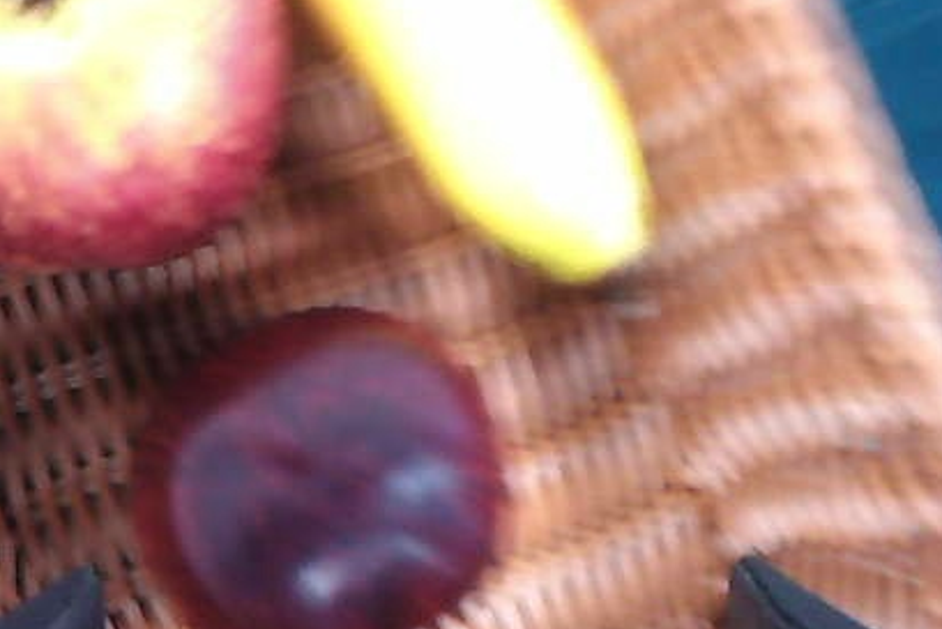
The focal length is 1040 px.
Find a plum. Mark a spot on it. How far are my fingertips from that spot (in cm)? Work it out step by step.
Where the fingertips would meet: pixel (428, 593), depth ≈ 12.3 cm
Plum: pixel (318, 491), depth ≈ 14.9 cm
Forward = object depth - fingertip depth = 14.9 - 12.3 = 2.6 cm
Right of the fingertips ≈ -1.5 cm
Down from the fingertips ≈ -0.8 cm
Distance = √(forward² + right² + down²) = √(2.6² + (-1.5)² + (-0.8)²) = 3.1 cm
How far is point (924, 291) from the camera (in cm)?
17.0
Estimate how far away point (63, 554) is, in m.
0.202
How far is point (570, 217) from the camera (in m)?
0.183
